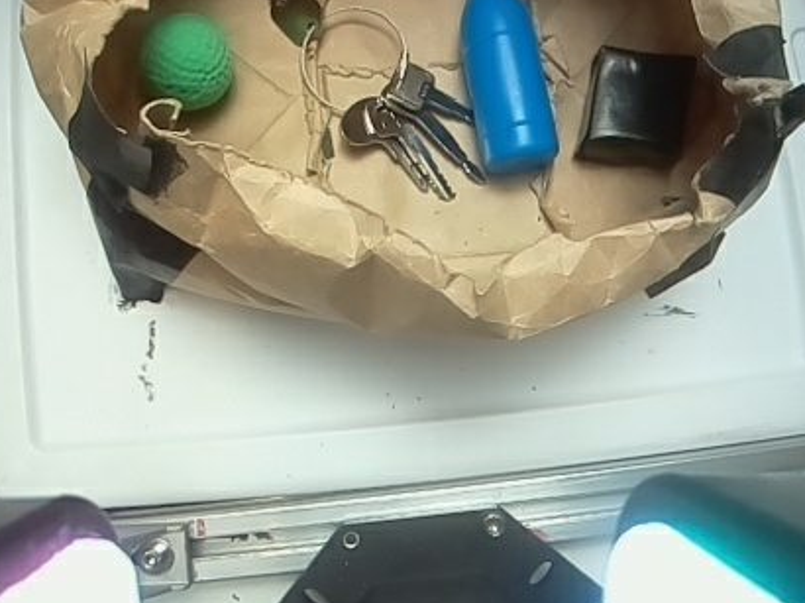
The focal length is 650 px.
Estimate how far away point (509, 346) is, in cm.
29.1
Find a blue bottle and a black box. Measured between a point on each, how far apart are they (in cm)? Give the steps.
Blue bottle: at (503, 59), depth ≈ 28.0 cm
Black box: at (637, 107), depth ≈ 27.9 cm
Gap across the image ≈ 6.2 cm
Depth gap = 28.0 - 27.9 = 0.1 cm
Total distance = √(gap across the image² + depth gap²) = √(6.2² + 0.1²) = 6.2 cm
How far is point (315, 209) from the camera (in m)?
0.18
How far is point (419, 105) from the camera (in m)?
0.30
